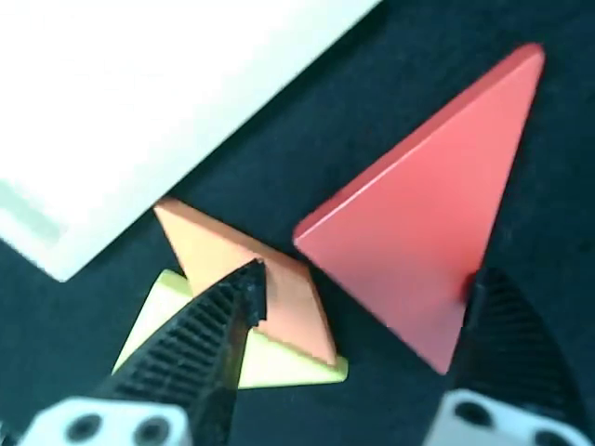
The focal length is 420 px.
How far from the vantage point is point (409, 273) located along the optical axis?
0.395ft

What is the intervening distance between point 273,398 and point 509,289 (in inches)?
3.76

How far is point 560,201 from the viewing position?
0.11 m

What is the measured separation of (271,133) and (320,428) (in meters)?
0.12

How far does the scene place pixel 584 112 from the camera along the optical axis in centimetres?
9.5

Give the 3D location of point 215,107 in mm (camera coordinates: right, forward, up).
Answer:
(-19, 102, 26)

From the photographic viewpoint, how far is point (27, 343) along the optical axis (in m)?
0.16

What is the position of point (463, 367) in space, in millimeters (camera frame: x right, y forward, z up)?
(35, 86, -31)

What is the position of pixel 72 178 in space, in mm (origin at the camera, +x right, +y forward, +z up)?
(-61, 117, 10)

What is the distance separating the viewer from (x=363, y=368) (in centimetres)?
14.7

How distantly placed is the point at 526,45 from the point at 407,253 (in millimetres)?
57

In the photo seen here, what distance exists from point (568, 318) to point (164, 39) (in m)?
0.14

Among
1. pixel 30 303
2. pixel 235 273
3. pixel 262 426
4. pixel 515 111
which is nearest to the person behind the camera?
pixel 515 111

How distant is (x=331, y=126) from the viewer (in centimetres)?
10.3

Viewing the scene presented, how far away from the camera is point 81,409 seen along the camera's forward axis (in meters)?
0.08

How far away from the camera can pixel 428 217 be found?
0.11 meters

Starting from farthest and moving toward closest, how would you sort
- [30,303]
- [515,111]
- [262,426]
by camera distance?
[262,426], [30,303], [515,111]

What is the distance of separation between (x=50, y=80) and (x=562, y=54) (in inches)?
4.62

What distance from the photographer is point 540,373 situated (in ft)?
0.28

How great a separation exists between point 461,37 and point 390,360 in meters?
0.10

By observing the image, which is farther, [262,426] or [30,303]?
[262,426]

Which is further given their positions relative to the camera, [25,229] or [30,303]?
[30,303]

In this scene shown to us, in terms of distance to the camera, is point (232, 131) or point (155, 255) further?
point (155, 255)
